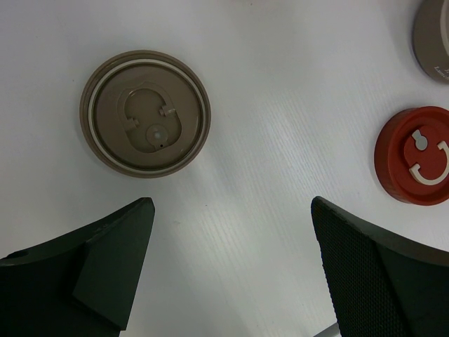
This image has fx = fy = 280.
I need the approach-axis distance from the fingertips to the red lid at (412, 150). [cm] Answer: 13.4 centimetres.
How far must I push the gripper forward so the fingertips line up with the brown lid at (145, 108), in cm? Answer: 12.9 centimetres.
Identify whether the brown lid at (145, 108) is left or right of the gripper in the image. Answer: Left.
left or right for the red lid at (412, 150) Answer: Right.
